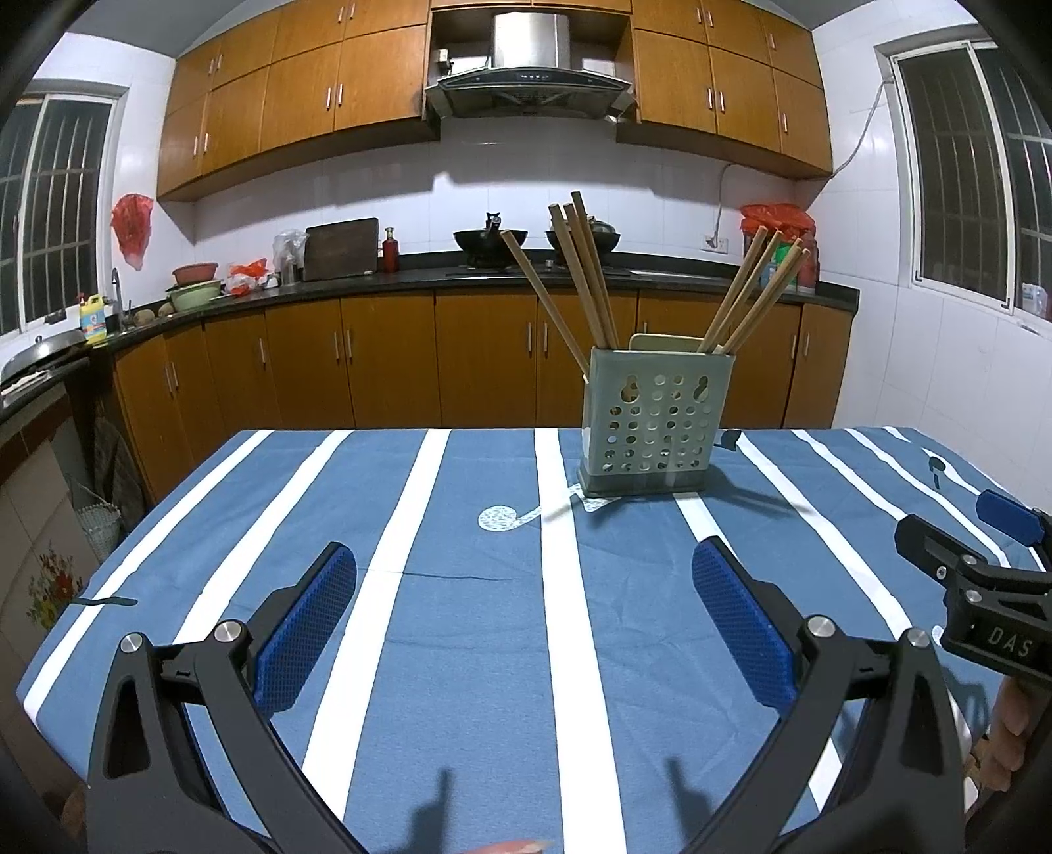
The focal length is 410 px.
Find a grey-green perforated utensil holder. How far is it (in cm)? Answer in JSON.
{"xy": [655, 395], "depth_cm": 34.3}
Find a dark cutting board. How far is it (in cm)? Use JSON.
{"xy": [337, 250], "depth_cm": 178.8}
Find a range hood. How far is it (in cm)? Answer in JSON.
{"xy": [531, 78], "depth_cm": 118.6}
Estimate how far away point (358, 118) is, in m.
1.265
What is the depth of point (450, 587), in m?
0.272
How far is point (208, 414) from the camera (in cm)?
147.8
